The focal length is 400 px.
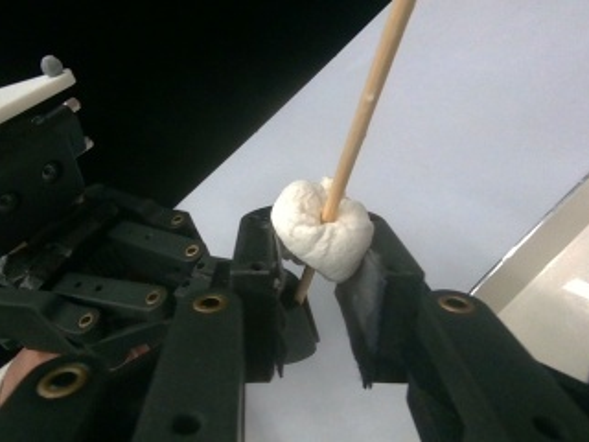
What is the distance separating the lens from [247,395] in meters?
0.24

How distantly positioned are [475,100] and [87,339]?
0.29m

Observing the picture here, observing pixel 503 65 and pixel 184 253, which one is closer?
pixel 184 253

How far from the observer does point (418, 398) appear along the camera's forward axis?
0.241ft

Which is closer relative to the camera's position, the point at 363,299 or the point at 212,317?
the point at 212,317

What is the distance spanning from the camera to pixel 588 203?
0.19m

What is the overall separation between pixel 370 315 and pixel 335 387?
15.2 centimetres

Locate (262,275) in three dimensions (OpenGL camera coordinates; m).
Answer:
(-0.006, -0.010, -0.075)

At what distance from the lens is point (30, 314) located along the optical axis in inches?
4.97

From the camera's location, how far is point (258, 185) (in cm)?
38.5

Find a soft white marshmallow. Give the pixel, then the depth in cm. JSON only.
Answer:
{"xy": [319, 225], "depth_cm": 8.6}

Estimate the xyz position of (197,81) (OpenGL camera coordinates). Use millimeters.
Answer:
(-223, 320, -907)

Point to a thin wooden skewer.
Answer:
(363, 104)

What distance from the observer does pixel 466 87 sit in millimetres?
306

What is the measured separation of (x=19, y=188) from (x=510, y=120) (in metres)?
0.27

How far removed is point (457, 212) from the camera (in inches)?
9.56

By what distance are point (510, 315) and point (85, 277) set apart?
18.2 centimetres

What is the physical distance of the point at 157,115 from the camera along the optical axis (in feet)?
2.98
